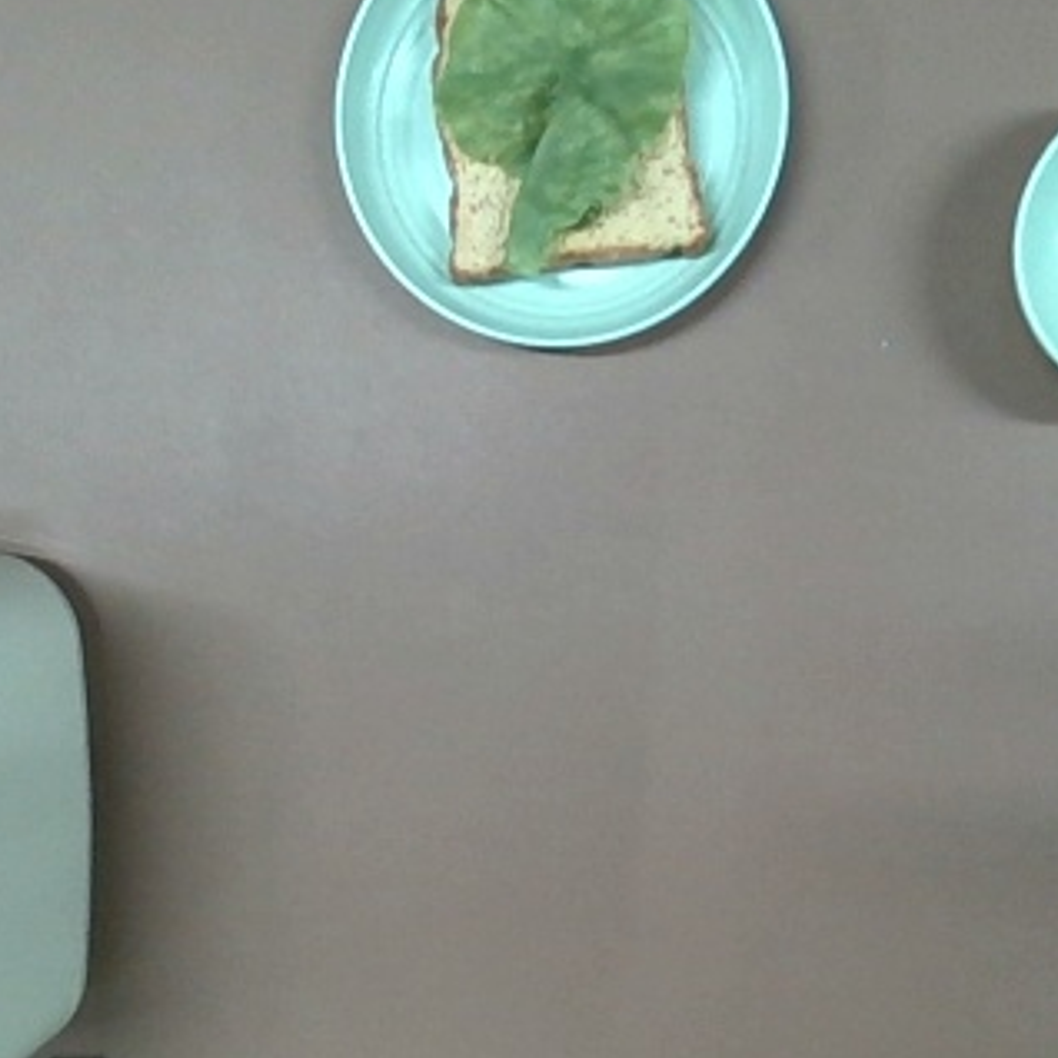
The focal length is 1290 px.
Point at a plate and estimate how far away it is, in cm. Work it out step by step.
Pixel: (390, 158)
Edge pixels: (337, 111), (786, 111)
Size in the image = 786 − 337 = 449 px
Real size ≈ 19.8 cm
Depth = focal length × real size ÷ size in the image = 1290 × 19.8 ÷ 449 = 56.9 cm
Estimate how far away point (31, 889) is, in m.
0.576
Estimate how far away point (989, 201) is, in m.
0.570
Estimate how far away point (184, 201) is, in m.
0.604
